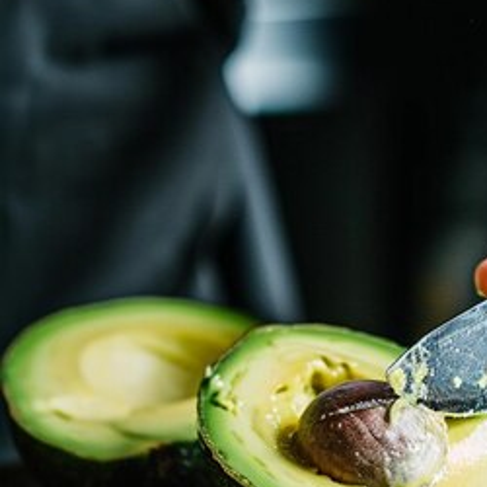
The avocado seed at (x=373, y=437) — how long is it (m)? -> It comes to about 0.039 m.
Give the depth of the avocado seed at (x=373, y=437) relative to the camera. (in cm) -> It's about 62.4 cm away.
